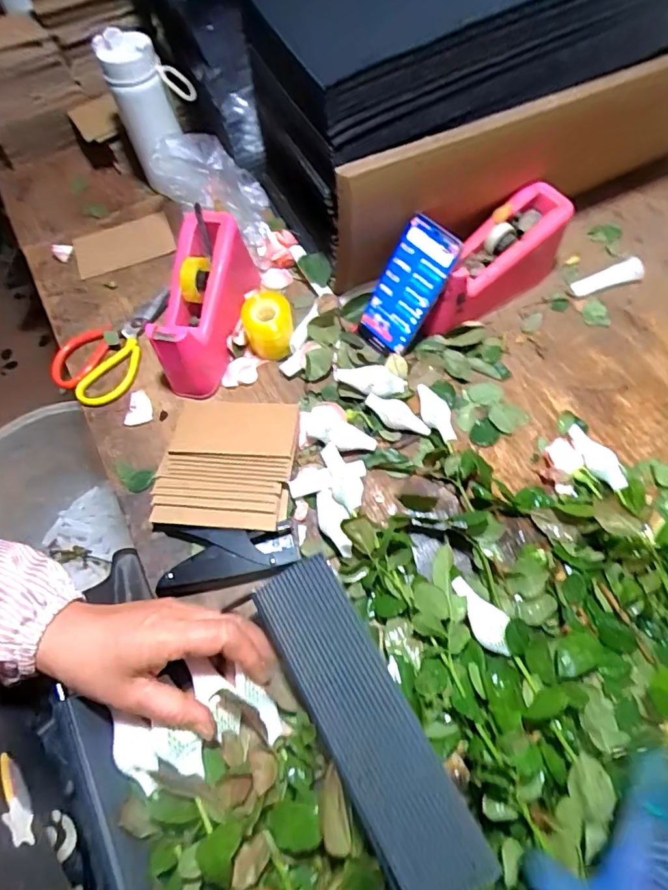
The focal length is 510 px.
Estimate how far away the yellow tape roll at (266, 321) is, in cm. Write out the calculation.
Opposite edges: (267, 289), (267, 360)
Physical size ≈ 8.8 cm
Size in the image = 360 - 289 = 71 px
Depth = focal length · physical size / size in the image = 510 · 8.8 / 71 = 63.2 cm
